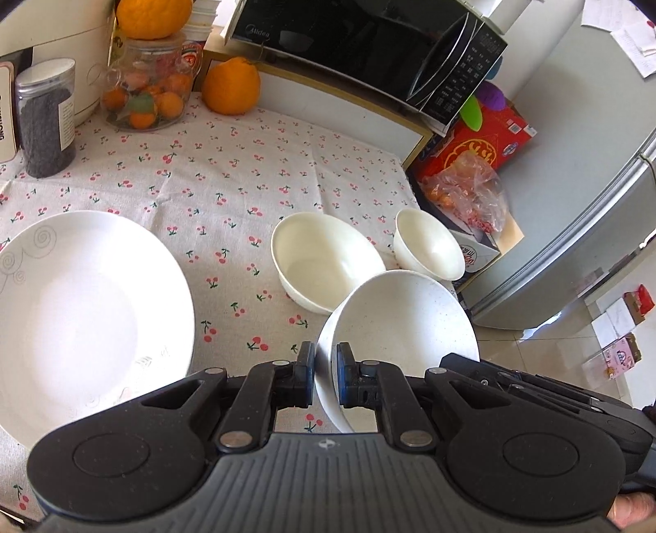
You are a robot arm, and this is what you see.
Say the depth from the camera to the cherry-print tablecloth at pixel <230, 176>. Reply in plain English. The cherry-print tablecloth at pixel <230, 176> sits 0.338 m from the camera.
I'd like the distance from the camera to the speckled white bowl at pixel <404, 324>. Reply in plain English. The speckled white bowl at pixel <404, 324> has a depth from the camera of 0.191 m.
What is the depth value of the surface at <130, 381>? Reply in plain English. The surface at <130, 381> appears at a camera distance of 0.153 m.
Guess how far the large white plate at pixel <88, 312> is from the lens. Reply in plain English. The camera is separated from the large white plate at pixel <88, 312> by 0.164 m.
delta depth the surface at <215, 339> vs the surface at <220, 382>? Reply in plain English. Along the optical axis, the surface at <215, 339> is offset behind the surface at <220, 382> by 0.135 m.
